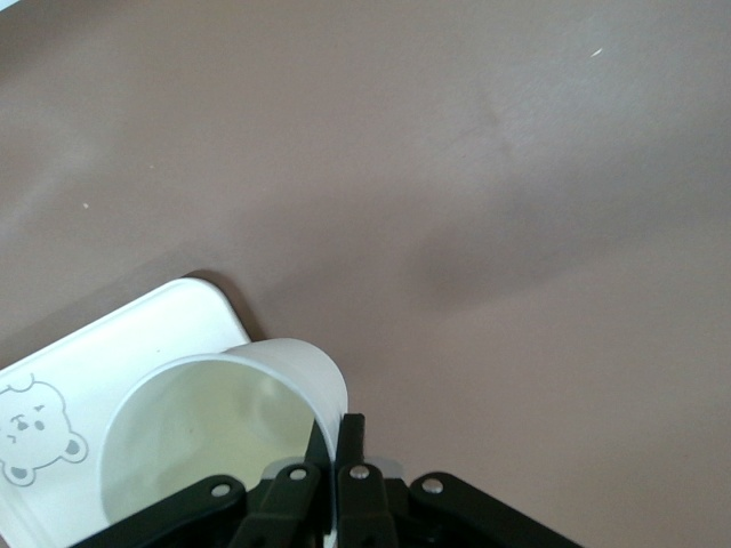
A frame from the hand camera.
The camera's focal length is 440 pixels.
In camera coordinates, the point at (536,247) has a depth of 31.2 centimetres.
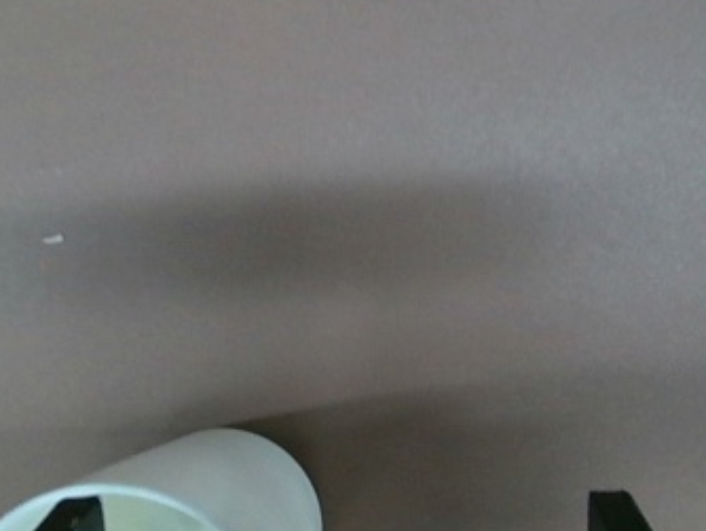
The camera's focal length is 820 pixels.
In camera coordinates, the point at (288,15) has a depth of 23.8 centimetres.
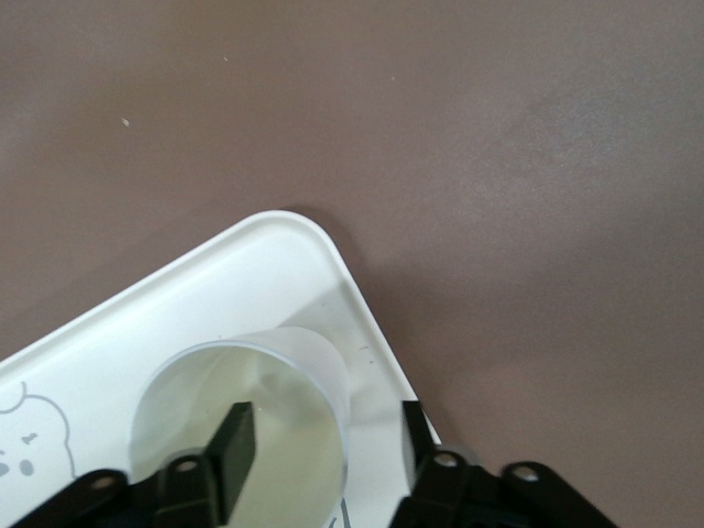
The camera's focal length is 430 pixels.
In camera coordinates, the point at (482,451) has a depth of 21.5 centimetres.
